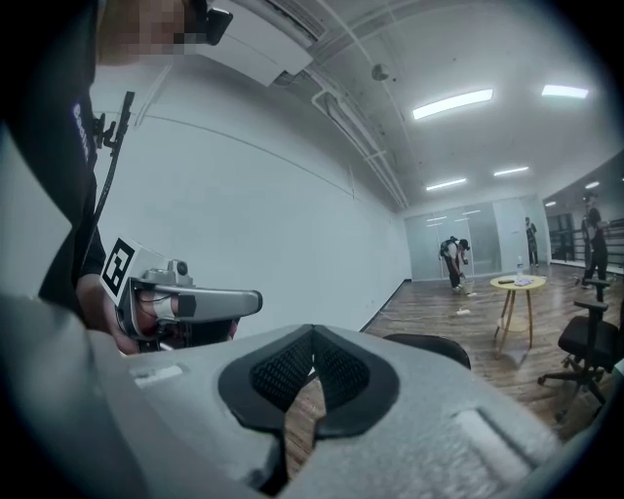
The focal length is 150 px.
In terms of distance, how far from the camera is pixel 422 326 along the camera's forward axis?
1.709m

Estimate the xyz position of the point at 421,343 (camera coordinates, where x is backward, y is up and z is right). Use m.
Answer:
(-0.443, -0.366, 0.424)

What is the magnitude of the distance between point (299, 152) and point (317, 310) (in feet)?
5.278

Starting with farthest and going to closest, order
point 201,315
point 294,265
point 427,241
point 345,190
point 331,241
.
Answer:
point 427,241 > point 345,190 > point 331,241 > point 294,265 > point 201,315

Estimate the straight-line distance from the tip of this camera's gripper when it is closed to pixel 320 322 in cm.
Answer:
137.5

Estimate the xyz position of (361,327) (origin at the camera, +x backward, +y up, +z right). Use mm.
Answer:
(-1916, -1115, 682)

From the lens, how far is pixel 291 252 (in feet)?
3.849

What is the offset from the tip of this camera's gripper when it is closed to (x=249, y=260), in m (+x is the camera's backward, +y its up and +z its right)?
(-0.805, -0.014, -0.414)

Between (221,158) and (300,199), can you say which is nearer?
(221,158)

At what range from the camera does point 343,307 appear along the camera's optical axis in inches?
64.53

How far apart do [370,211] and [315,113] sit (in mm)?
1905

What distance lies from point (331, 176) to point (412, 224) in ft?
13.364

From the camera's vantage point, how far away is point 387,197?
399.6cm

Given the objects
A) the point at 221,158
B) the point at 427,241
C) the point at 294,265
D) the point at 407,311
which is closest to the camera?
the point at 221,158

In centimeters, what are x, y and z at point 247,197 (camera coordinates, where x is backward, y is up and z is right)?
(-93.6, 36.8, -46.1)

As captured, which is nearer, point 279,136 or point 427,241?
point 279,136

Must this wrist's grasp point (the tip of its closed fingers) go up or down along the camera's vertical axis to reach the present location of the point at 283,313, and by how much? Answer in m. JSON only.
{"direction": "down", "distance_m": 0.421}

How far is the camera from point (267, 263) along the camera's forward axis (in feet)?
3.311

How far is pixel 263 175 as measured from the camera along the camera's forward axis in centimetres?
104.6

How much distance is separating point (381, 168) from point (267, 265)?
2620 mm

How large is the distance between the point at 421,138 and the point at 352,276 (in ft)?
11.268

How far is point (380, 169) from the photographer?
2.328 metres

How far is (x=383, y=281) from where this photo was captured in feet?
9.195

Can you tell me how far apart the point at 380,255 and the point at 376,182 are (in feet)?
6.141

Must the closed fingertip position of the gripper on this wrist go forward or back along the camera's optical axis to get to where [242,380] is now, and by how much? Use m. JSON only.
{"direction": "back", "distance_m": 0.062}

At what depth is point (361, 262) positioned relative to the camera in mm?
2099
